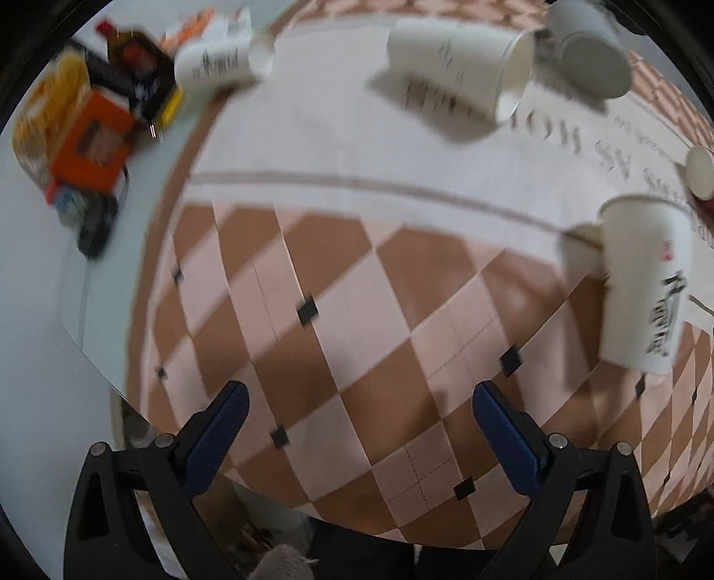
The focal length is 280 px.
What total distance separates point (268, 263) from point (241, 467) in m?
0.144

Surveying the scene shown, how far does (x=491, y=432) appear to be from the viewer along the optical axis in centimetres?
8.9

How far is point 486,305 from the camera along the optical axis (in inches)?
5.42

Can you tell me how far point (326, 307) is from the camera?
6.07 inches

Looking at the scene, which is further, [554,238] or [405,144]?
[405,144]

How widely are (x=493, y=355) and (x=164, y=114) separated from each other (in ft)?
1.282

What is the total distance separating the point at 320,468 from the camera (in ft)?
0.474

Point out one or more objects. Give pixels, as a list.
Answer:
- grey cup (585, 49)
- bottle (138, 60)
- red seal (667, 250)

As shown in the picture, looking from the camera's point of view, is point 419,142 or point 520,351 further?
point 419,142

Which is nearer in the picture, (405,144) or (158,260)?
(405,144)

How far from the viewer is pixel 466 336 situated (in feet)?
0.454

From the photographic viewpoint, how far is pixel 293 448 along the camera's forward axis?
0.149 meters

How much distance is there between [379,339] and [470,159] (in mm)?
126

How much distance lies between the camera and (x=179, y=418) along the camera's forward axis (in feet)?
0.549

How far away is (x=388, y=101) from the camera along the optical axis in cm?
16.2

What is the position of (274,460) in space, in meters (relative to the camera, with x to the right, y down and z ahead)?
(-0.056, 0.103, 0.150)

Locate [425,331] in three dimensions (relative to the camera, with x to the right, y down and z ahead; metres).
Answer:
(0.035, 0.016, 0.143)

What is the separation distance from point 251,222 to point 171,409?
161 millimetres
